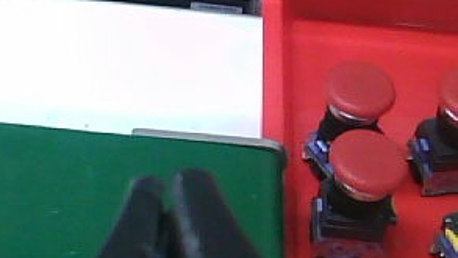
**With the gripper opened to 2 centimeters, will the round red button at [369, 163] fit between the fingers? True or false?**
False.

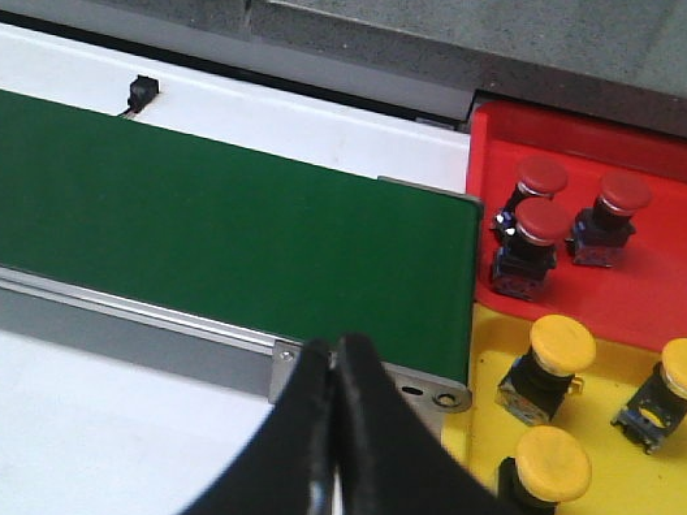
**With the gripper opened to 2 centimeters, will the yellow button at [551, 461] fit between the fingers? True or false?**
False.

